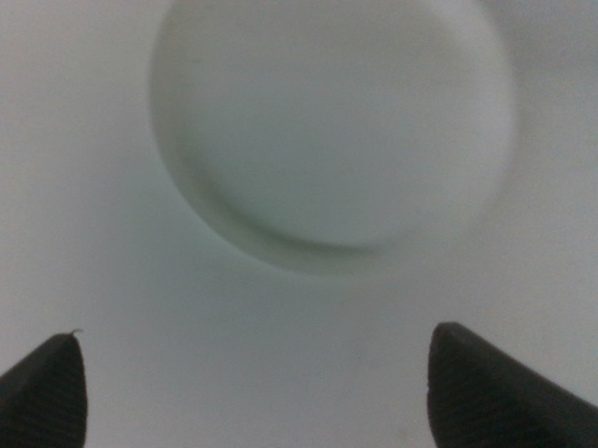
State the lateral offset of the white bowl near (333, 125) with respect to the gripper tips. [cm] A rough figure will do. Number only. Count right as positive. +5
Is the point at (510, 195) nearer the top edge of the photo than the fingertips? yes
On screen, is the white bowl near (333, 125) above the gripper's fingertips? yes
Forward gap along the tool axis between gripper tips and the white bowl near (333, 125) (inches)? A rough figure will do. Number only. 8
